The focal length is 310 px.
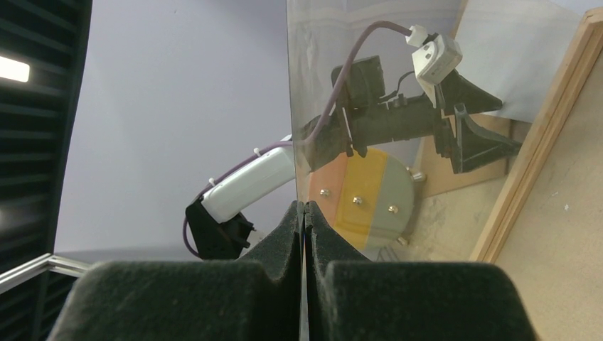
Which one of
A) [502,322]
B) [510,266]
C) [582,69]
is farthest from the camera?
[510,266]

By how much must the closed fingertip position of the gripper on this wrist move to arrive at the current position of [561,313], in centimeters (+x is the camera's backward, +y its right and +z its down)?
(-13.5, 23.9, 11.4)

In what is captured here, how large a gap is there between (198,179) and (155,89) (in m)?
0.261

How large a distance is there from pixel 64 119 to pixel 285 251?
10.851 ft

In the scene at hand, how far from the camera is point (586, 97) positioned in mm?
313

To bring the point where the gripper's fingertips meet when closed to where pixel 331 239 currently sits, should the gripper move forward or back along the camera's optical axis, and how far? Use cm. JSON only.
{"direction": "back", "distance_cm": 5.5}

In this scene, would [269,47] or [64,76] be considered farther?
[64,76]

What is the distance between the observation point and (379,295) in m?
0.032

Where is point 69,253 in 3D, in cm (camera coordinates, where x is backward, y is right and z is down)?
(-91.6, -71.5, 23.3)

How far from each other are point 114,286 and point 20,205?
333.1cm

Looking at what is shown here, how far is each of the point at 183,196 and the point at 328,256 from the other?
0.857 m

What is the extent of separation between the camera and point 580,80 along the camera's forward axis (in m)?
0.318

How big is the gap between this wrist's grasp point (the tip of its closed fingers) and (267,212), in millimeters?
716

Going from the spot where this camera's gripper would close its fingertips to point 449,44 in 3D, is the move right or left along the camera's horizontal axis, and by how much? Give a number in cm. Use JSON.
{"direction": "right", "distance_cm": 15.5}

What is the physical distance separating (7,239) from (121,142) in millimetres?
2426

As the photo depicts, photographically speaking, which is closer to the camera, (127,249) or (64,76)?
(127,249)

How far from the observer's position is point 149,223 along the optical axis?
0.881 meters

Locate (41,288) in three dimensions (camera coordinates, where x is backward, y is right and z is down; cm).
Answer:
(-281.7, -245.4, 104.6)

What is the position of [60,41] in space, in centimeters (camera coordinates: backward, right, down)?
(-269.7, -218.7, -118.8)

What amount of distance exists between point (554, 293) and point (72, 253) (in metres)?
1.136

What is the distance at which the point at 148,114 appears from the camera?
0.823m

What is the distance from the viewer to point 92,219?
891 mm

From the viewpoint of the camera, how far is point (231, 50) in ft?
2.589

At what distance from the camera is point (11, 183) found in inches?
92.27

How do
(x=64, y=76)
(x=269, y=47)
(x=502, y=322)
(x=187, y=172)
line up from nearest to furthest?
(x=502, y=322)
(x=269, y=47)
(x=187, y=172)
(x=64, y=76)

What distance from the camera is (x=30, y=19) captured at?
2463mm

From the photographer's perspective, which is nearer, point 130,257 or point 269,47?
point 269,47
